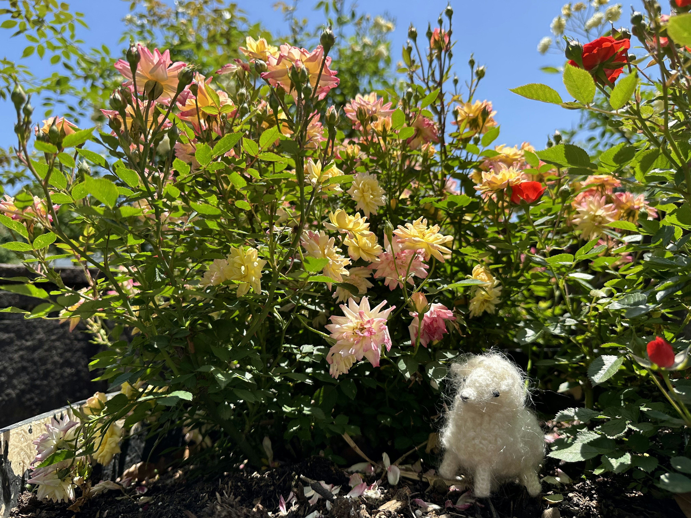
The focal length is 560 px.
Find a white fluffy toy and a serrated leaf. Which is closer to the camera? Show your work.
White fluffy toy: pixel (491, 427), depth ≈ 40.2 cm
Serrated leaf: pixel (576, 452), depth ≈ 35.7 cm
Compare the depths: 35.7 < 40.2
Closer to the camera: serrated leaf
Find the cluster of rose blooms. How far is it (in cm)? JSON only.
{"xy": [72, 441], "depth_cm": 41.6}
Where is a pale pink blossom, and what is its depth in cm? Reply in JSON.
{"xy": [358, 335], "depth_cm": 37.1}
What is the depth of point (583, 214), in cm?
48.4
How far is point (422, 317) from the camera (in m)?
0.416
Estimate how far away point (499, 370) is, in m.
0.403
